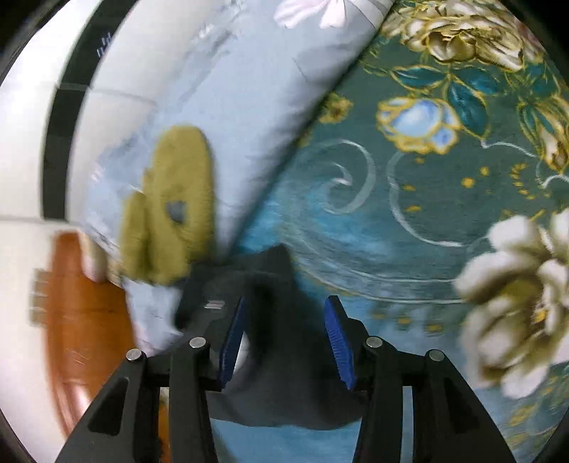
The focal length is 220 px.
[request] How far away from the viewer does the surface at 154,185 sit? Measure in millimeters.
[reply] 383 millimeters.
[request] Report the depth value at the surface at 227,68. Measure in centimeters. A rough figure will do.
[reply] 33 centimeters.
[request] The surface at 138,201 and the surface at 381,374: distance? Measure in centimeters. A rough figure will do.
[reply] 47 centimeters.
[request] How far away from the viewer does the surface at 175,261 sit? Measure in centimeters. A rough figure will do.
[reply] 34 centimeters.
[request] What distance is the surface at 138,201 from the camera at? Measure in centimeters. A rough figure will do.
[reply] 37 centimeters.
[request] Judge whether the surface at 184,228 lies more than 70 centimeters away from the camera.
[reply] No.
